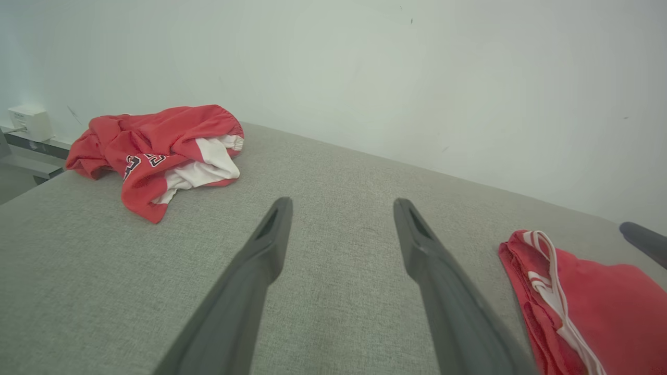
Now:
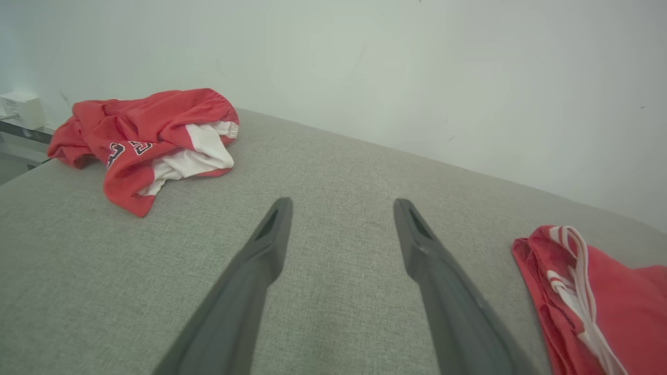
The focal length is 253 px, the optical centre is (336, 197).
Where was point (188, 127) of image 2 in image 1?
[198, 141]
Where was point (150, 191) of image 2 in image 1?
[163, 200]
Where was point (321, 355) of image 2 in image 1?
[322, 346]
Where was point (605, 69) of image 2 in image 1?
[589, 82]
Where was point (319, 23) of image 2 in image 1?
[317, 42]
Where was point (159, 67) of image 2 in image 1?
[165, 83]
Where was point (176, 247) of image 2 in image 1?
[189, 250]
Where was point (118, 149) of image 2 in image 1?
[134, 161]
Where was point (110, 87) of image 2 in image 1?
[117, 101]
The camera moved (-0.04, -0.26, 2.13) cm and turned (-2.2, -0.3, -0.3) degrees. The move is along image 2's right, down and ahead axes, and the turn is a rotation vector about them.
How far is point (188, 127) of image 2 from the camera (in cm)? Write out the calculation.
Same point in image 1: (198, 141)
Lens distortion: small
Without the rotation = (198, 141) rotated by (2.2, 0.3, 0.3) degrees = (199, 130)
Shift in x = 199 - 188 = 11 px
Pixels from centre = 199 - 336 = -137 px
Depth = (focal length · move right - pixels from centre · move ahead) / shift = (253 · (-0.04) - (-137) · 2.13) / 11 = (-10.12 - (-291.81)) / 11 = 281.69 / 11 = 25.6 cm
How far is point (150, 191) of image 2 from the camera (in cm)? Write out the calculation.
Same point in image 1: (163, 200)
Lens distortion: small
Without the rotation = (163, 200) rotated by (2.2, 0.3, 0.3) degrees = (165, 189)
Shift in x = 165 - 150 = 15 px
Pixels from centre = 165 - 336 = -171 px
Depth = (focal length · move right - pixels from centre · move ahead) / shift = (253 · (-0.04) - (-171) · 2.13) / 15 = (-10.12 - (-364.23)) / 15 = 354.11 / 15 = 23.6 cm
